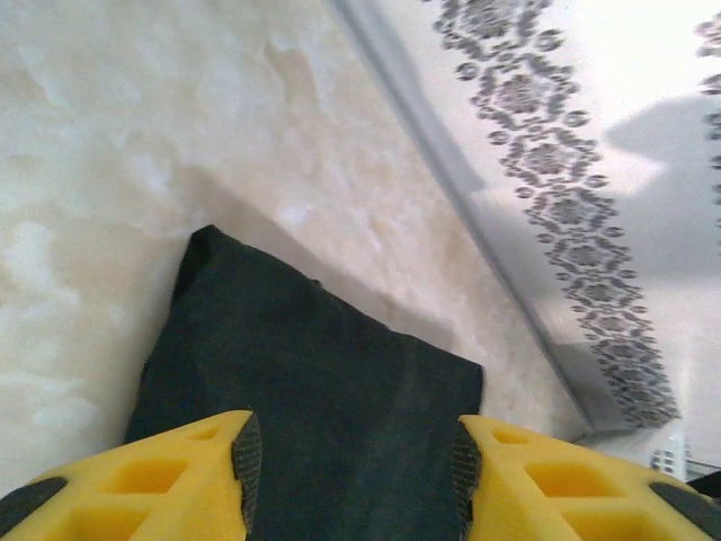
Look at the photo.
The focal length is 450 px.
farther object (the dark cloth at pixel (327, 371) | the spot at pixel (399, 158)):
the spot at pixel (399, 158)
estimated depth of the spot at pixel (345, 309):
24 cm
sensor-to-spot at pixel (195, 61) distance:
21 cm
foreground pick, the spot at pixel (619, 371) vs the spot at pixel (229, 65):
the spot at pixel (229, 65)
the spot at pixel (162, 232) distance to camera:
19 cm
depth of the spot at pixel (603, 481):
7 cm
